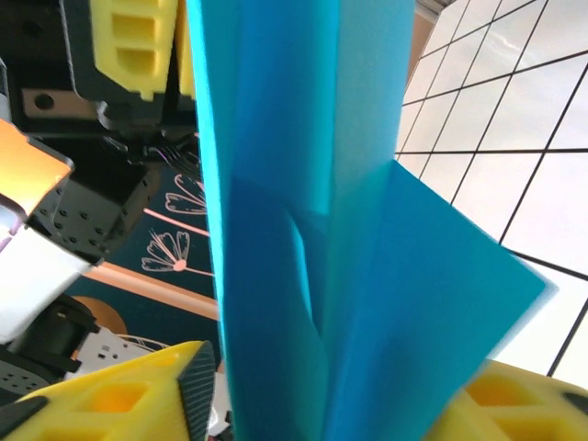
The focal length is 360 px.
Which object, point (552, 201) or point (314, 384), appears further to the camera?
point (552, 201)

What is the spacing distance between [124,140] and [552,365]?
318 millimetres

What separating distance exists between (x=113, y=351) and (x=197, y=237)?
345 millimetres

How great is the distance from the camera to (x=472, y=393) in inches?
2.64

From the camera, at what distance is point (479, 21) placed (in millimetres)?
545

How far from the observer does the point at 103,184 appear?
0.223 metres

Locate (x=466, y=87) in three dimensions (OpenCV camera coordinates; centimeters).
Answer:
(24.3, -19.3, 50.7)

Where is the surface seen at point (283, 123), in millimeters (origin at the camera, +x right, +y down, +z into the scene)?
(-2, -18, 64)

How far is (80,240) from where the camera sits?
248 millimetres

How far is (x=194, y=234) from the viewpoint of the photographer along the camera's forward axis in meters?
0.735

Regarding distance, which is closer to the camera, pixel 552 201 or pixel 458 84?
pixel 552 201

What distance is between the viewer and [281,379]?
69mm

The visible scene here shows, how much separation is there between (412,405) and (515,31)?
1.771ft

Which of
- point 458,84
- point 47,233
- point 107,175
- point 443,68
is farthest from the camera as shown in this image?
point 443,68

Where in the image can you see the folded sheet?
[303, 184]

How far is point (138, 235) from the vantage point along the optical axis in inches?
27.08

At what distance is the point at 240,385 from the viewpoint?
7.0 centimetres

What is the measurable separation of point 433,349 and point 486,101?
47.9cm
